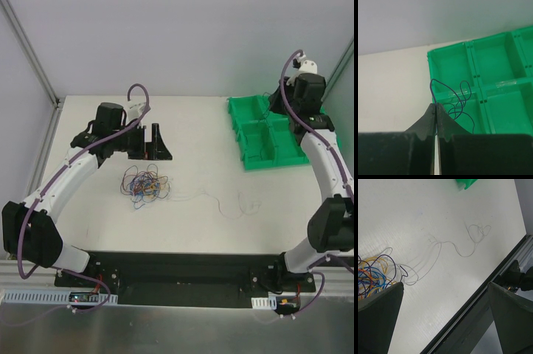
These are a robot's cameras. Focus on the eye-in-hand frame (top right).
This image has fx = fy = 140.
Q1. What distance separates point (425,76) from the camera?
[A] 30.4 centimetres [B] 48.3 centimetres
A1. B

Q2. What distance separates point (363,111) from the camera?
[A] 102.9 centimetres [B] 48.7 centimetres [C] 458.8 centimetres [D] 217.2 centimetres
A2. B

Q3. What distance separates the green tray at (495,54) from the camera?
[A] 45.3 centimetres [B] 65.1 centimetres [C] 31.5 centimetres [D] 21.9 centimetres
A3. A

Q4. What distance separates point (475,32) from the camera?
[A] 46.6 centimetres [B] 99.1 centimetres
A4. A

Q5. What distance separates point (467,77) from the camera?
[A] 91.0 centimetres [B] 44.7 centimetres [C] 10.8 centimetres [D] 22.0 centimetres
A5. B

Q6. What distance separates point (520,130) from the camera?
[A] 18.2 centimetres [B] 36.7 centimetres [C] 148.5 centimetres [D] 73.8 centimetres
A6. B

